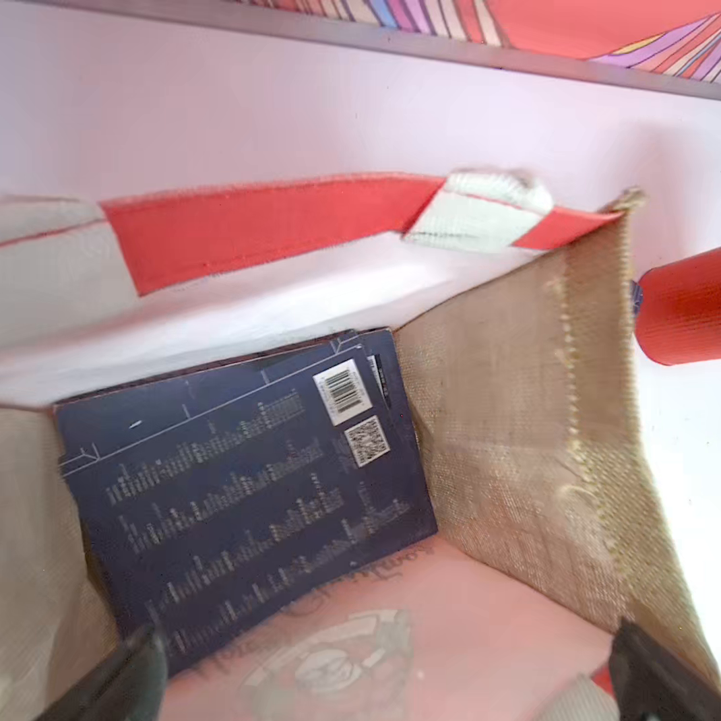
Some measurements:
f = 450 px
(1) To tap the navy book on the edge nearest to the gripper, which edge should the gripper aim for, right or left as seen by the camera?
Solution: Right
(2) Would turning the camera to the right make the navy book drift toward the edge of the frame?
Solution: Yes
